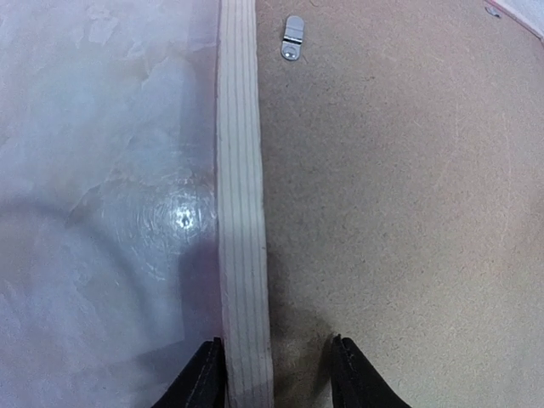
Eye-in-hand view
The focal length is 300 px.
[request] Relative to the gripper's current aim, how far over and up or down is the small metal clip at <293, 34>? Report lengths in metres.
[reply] right by 0.009 and up by 0.103
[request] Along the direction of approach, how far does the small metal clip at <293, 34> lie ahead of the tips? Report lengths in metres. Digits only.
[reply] 0.081
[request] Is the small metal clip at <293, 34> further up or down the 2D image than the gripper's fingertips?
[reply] up
